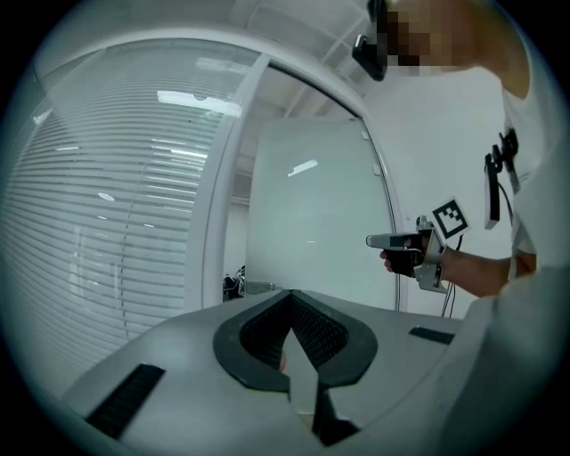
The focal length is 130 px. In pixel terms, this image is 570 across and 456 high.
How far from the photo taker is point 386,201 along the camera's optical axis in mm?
763

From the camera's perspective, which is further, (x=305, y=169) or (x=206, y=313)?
(x=305, y=169)

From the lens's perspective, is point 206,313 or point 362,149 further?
point 362,149

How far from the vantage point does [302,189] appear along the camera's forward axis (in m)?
0.840

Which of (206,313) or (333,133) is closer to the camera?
(206,313)

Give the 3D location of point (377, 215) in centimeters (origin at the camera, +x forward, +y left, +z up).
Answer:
(74.0, -56.6, 6.5)

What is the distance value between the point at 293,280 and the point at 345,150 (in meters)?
0.960

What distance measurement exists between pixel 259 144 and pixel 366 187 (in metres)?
0.750

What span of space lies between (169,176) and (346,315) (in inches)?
27.27

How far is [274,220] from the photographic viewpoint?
686 millimetres

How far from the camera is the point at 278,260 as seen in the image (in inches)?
24.96

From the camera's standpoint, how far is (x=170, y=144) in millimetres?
450

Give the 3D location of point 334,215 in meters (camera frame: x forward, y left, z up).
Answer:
(0.793, -0.297, 0.064)

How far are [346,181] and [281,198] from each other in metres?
0.458

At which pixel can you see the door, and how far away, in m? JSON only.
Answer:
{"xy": [312, 215], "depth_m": 0.812}

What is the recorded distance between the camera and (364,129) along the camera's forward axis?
0.903m

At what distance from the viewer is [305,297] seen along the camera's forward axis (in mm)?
95

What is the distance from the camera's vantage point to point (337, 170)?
0.856 metres
